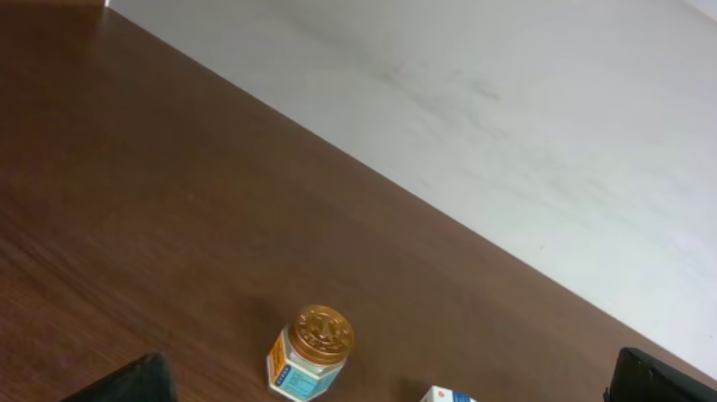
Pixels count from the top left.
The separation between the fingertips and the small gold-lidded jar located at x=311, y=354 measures 19.0 cm.
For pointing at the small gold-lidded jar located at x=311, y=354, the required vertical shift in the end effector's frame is down.
